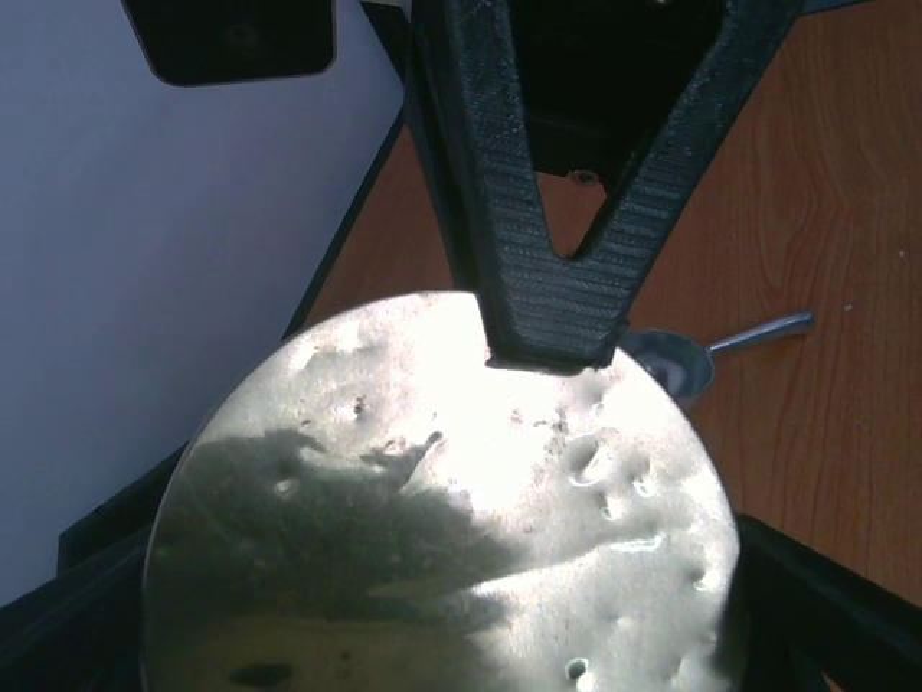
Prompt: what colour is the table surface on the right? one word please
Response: brown

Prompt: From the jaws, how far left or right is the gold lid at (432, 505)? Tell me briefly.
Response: Roughly 0.4 cm left for the gold lid at (432, 505).

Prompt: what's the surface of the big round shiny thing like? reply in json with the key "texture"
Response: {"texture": "dented"}

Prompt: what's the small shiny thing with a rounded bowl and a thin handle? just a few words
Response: a metal spoon

